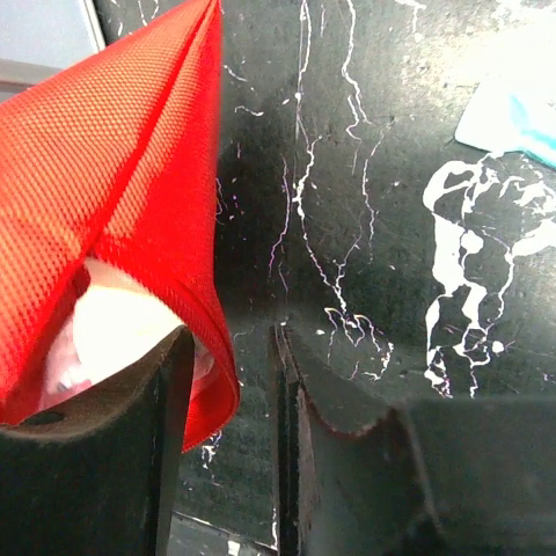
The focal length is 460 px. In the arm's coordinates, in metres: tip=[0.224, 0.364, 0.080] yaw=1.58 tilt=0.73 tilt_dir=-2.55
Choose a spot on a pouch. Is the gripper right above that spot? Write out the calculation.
Pouch: pixel (34, 220)
Where the gripper would land: (295, 282)
Offset right in the picture ~ -0.016 m
Offset up in the picture ~ 0.044 m
Picture right, in the arm's axes = (cos(yaw), sin(yaw)) = (cos(1.58), sin(1.58)) = (-0.009, 1.000)
Picture up, in the arm's axes = (-sin(yaw), cos(yaw)) = (-1.000, -0.009)
Move = offset right * picture right + offset up * picture up = -0.016 * (-0.009, 1.000) + 0.044 * (-1.000, -0.009) = (-0.044, -0.016) m
Target = tip + move = (0.224, 0.364) + (-0.044, -0.016) = (0.180, 0.348) m
Distance to move = sqrt((-0.044)**2 + (-0.016)**2) = 0.047 m
Lined up (within 0.02 m)? 0.047 >= 0.02, so no
